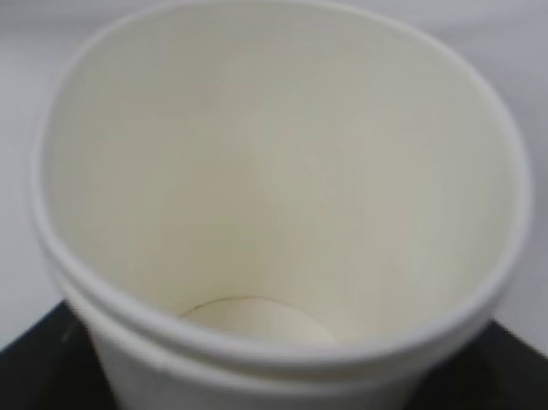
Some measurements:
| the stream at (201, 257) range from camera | No stream in this image. |
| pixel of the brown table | Not in view. |
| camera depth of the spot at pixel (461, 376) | 8.6 centimeters. |
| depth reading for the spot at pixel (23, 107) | 30.3 centimeters. |
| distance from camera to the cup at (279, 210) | 13.6 centimeters. |
